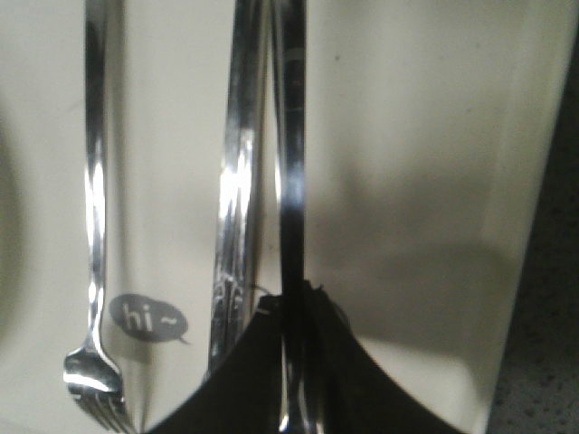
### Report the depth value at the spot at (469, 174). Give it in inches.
~4.7 in.

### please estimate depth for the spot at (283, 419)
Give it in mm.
~121 mm.

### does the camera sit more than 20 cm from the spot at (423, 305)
Nope.

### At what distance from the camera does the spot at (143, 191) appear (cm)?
~15.0 cm.

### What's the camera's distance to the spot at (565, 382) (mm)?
~126 mm.

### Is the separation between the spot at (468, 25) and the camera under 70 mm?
Nope.

